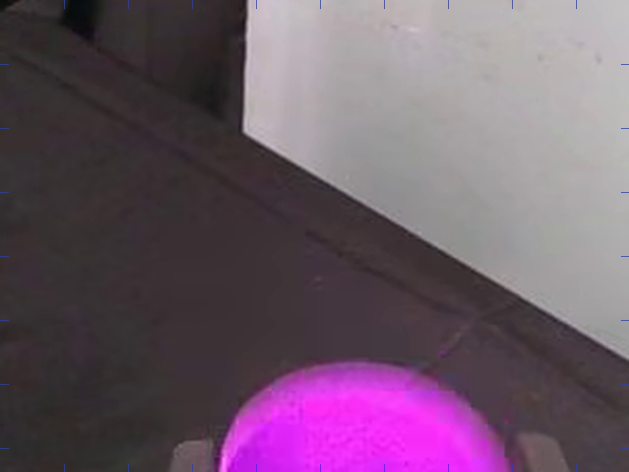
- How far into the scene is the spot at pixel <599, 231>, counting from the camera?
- That's 70.5 centimeters.
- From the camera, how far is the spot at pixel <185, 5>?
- About 81.0 centimeters.
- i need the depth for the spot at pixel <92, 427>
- The camera is 35.6 centimeters from the spot at pixel <92, 427>.
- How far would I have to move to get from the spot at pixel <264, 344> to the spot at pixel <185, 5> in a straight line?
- 50.2 centimeters or so.
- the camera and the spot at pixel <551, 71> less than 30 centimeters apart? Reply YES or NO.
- NO
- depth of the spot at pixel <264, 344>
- 40.9 centimeters, roughly.
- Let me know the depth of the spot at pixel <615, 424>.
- 37.7 centimeters or so.
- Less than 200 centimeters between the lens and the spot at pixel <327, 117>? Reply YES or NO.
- YES
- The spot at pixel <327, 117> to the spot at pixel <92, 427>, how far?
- They're about 62.3 centimeters apart.
